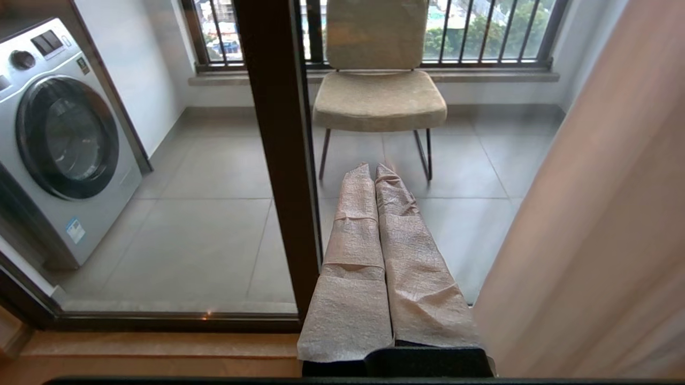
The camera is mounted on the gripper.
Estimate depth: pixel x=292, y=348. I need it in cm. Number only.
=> 114.5
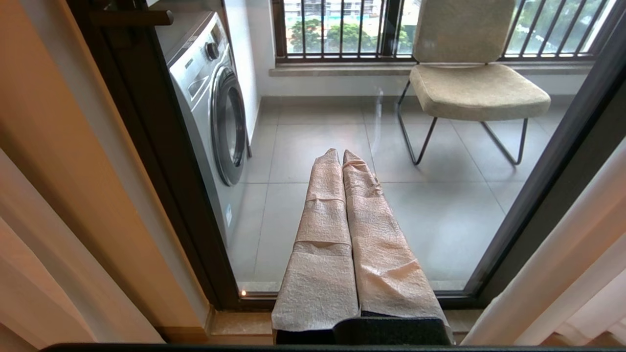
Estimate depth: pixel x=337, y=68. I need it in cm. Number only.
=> 186.2
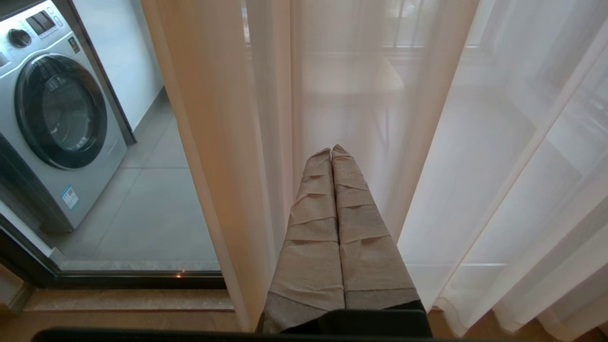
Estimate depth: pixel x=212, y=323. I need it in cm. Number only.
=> 107.0
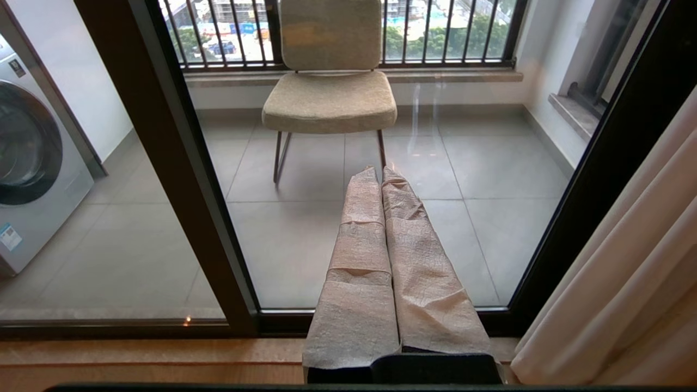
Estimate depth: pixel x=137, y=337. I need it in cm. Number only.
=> 116.5
